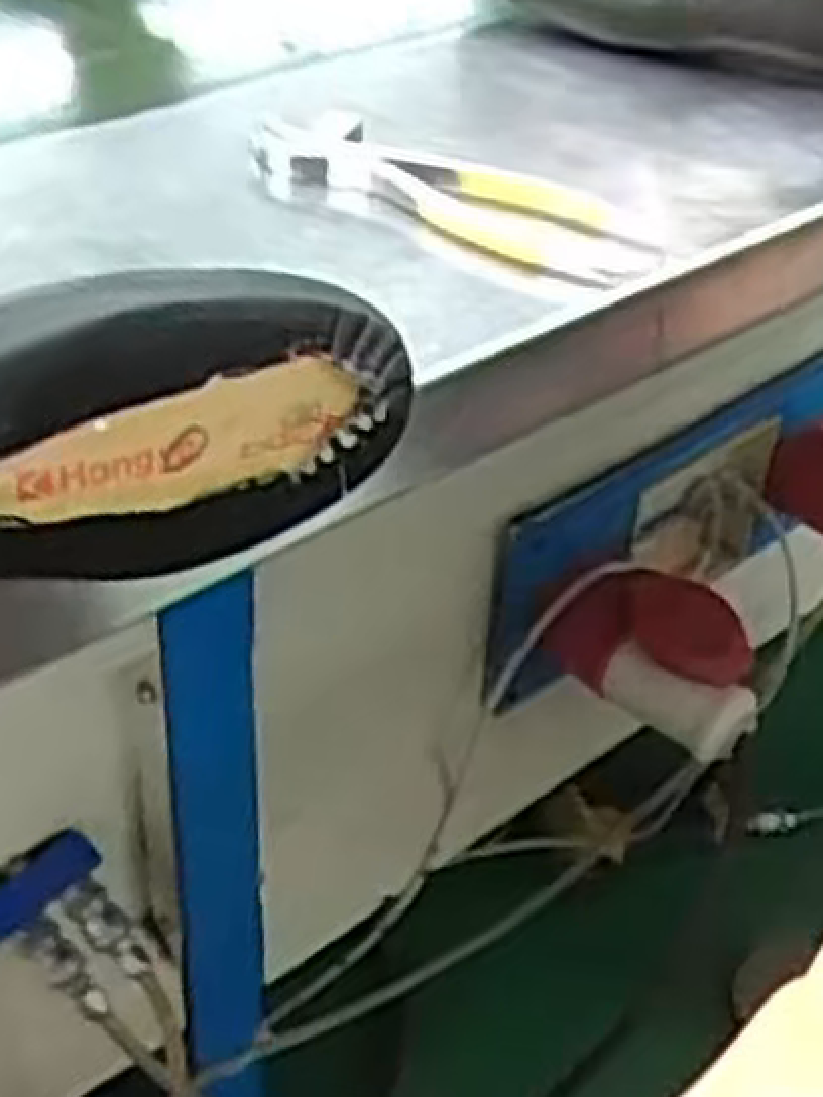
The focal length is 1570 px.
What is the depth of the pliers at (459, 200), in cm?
68.9
